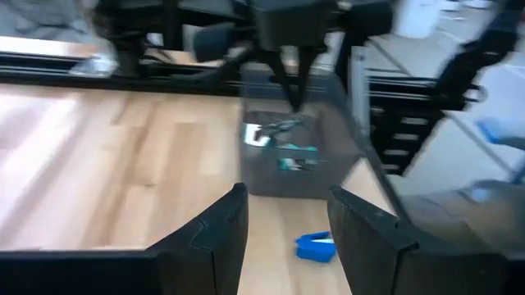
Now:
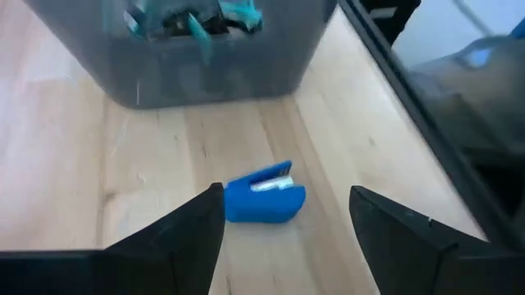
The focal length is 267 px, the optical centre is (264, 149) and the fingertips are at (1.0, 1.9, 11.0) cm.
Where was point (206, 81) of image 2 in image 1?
[289, 186]
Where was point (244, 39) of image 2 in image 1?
[309, 171]
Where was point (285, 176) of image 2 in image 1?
[329, 238]
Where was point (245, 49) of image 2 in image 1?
[308, 175]
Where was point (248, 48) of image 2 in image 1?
[310, 175]
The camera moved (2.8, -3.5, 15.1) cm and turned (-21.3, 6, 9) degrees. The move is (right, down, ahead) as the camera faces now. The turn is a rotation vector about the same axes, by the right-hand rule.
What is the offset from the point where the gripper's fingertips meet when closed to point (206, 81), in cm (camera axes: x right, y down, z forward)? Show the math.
In image 1: (289, 186)
Lens distortion: small
With the camera's turn undone = (289, 186) rotated by (21.3, -6, -9) degrees = (259, 83)
Shift in x = 259 - 206 = 53 px
Pixels from centre = 259 - 264 = -5 px
Depth = (focal length * move right - pixels from centre * move ahead) / shift = (267 * 2.8 - (-5) * 15.1) / 53 = (747.6 - (-75.5)) / 53 = 823.1 / 53 = 15.5 cm
Right of the camera = (x - centre x) * depth / focal length = (206 - 264) * 15.5 / 267 = -3.4 cm
Down from the camera = (y - centre y) * depth / focal length = (81 - 149) * 15.5 / 267 = -3.9 cm
Offset = (right, down, depth) - fingertips = (-3.4, -3.9, 15.5) - (1.0, 1.9, 11.0) = (-4.4, -5.8, 4.5) cm
Between the fingers? no
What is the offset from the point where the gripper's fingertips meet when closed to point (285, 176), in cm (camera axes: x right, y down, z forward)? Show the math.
In image 1: (329, 238)
Lens distortion: small
With the camera's turn undone = (329, 238) rotated by (21.3, -6, -9) degrees = (302, 127)
Shift in y = 127 - 176 = -49 px
Pixels from centre = 127 - 149 = -22 px
Depth = (focal length * move down - pixels from centre * move ahead) / shift = (267 * (-3.5) - (-22) * 15.1) / (-49) = (-934.5 - (-332.2)) / (-49) = -602.3 / (-49) = 12.3 cm
Right of the camera = (x - centre x) * depth / focal length = (285 - 264) * 12.3 / 267 = 1.0 cm
Down from the camera = (y - centre y) * depth / focal length = (176 - 149) * 12.3 / 267 = 1.2 cm
Offset = (right, down, depth) - fingertips = (1.0, 1.2, 12.3) - (1.0, 1.9, 11.0) = (0.0, -0.7, 1.3) cm
Between the fingers? maybe
